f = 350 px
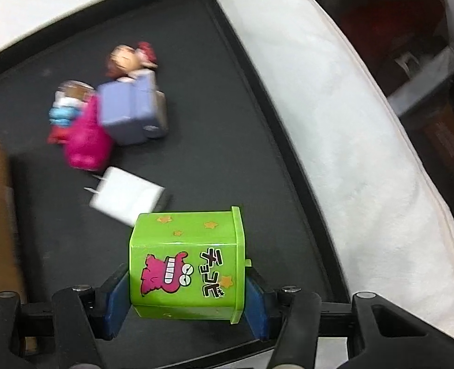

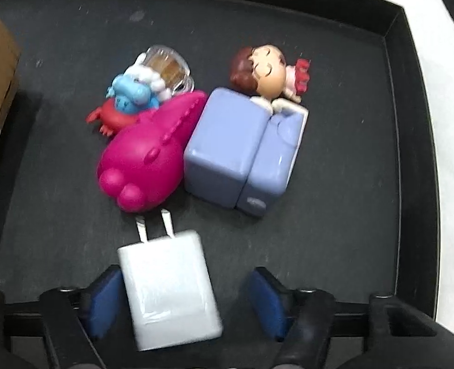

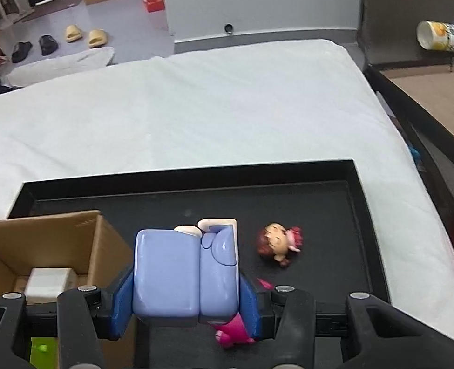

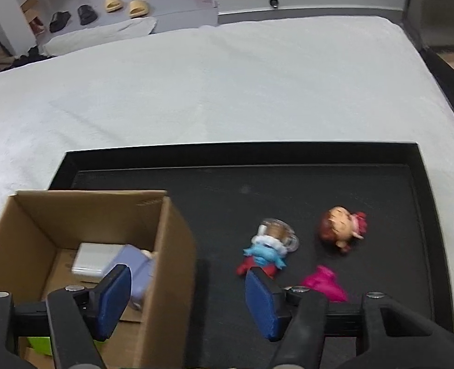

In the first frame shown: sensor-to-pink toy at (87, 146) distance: 21.2 cm
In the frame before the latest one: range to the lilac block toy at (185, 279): 11.7 cm
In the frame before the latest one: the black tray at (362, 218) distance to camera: 31.1 cm
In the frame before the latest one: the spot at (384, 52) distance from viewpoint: 59.2 cm
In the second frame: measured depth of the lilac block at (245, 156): 12.5 cm
